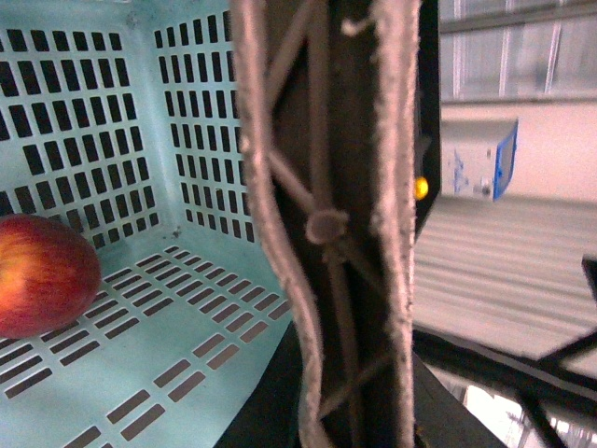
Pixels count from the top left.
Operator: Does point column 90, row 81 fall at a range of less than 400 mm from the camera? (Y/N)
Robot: Y
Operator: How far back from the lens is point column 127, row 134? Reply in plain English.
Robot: From the viewpoint of this photo, point column 127, row 134 is 303 mm away.
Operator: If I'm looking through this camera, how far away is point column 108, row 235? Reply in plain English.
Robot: The camera is separated from point column 108, row 235 by 312 mm.
